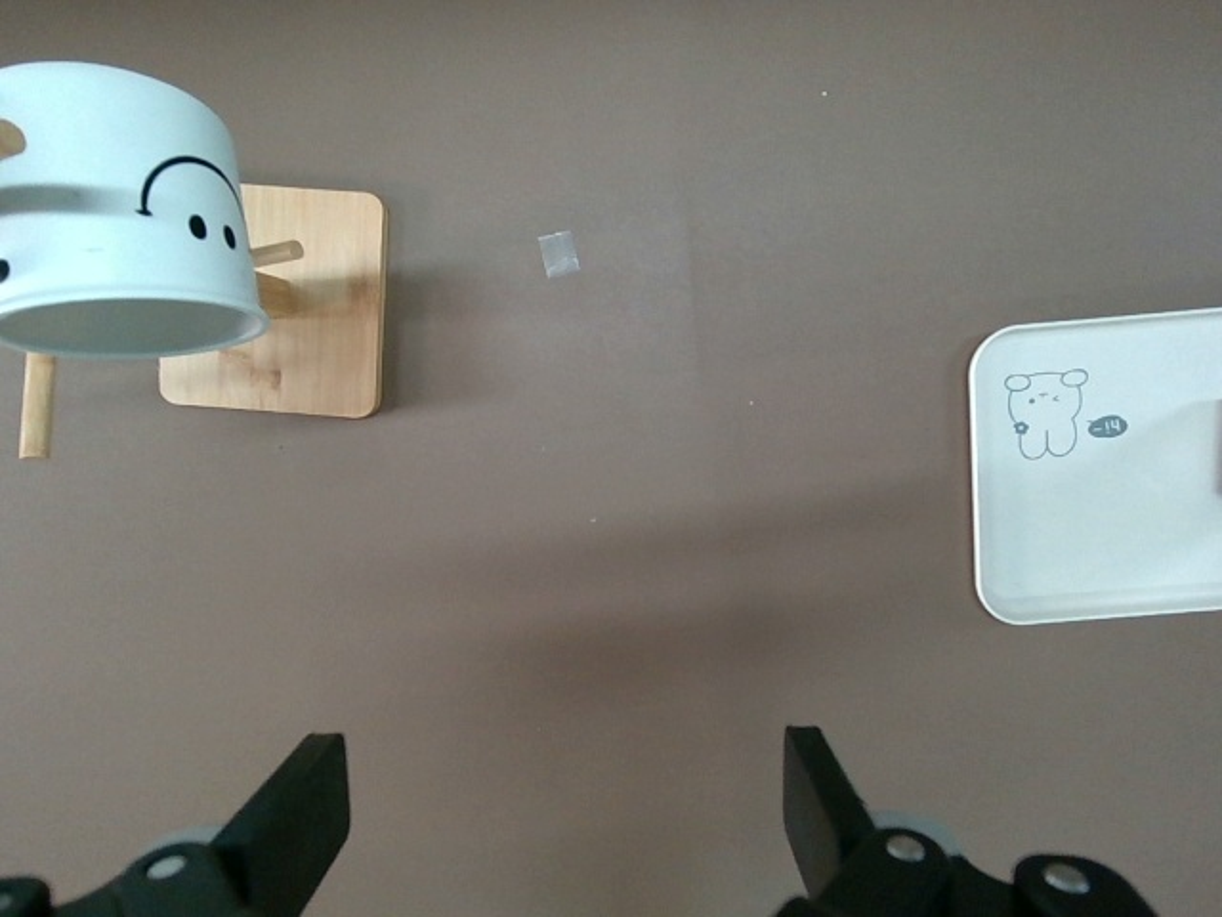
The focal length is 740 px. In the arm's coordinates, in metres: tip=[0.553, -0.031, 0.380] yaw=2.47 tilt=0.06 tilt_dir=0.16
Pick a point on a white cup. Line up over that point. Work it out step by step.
White cup: pixel (125, 247)
Going straight down, the gripper lands at: (623, 483)
Offset right in the picture ≈ -0.161 m
Offset up in the picture ≈ 0.129 m
Picture right, in the arm's axes = (cos(yaw), sin(yaw)) = (cos(2.47), sin(2.47)) = (-0.783, 0.622)
Picture up, in the arm's axes = (-sin(yaw), cos(yaw)) = (-0.622, -0.783)
Move = offset right × picture right + offset up × picture up = -0.161 × (-0.783, 0.622) + 0.129 × (-0.622, -0.783) = (0.046, -0.201) m
Goal = tip + move = (0.553, -0.031) + (0.046, -0.201) = (0.599, -0.232) m
Distance to move = √(0.046² + (-0.201)²) = 0.206 m
Already lined up (within 0.02 m)? 0.206 ≥ 0.02, so no
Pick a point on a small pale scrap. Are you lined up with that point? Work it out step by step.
Small pale scrap: pixel (558, 247)
Going straight down, the gripper lands at: (623, 483)
Offset right in the picture ≈ -0.044 m
Offset up in the picture ≈ 0.171 m
Picture right, in the arm's axes = (cos(yaw), sin(yaw)) = (cos(2.47), sin(2.47)) = (-0.783, 0.622)
Picture up, in the arm's axes = (-sin(yaw), cos(yaw)) = (-0.622, -0.783)
Move = offset right × picture right + offset up × picture up = -0.044 × (-0.783, 0.622) + 0.171 × (-0.622, -0.783) = (-0.072, -0.161) m
Goal = tip + move = (0.553, -0.031) + (-0.072, -0.161) = (0.481, -0.192) m
Distance to move = √((-0.072)² + (-0.161)²) = 0.176 m
Lined up (within 0.02 m)? 0.176 ≥ 0.02, so no
